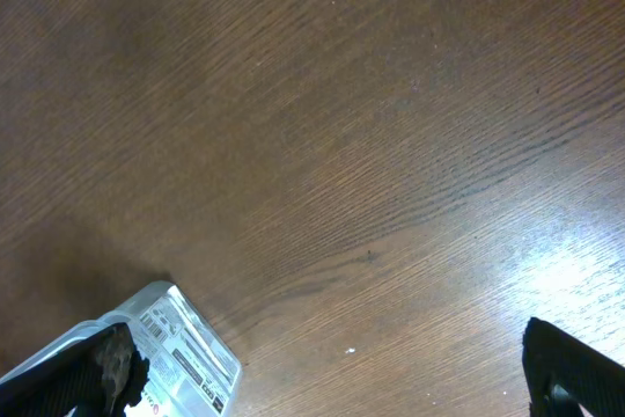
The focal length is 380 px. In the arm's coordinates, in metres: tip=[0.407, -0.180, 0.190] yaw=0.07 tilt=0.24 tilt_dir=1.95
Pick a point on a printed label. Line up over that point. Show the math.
Printed label: at (179, 341)
Spot straight below the gripper: (335, 201)
Gap right in the image ≈ -0.110 m
Gap up in the image ≈ -0.096 m
Image right, in the arm's axes = (cos(yaw), sin(yaw)) = (cos(0.07), sin(0.07)) = (0.998, 0.070)
Image up, in the arm's axes = (-sin(yaw), cos(yaw)) = (-0.070, 0.998)
Move = gap right * image right + gap up * image up = -0.110 * (0.998, 0.070) + (-0.096) * (-0.070, 0.998) = (-0.103, -0.104) m
Goal = tip + move = (0.407, -0.180) + (-0.103, -0.104) = (0.304, -0.284) m
Length of the move = sqrt((-0.103)^2 + (-0.104)^2) = 0.146 m
Already lined up (within 0.02 m)? 0.146 >= 0.02, so no
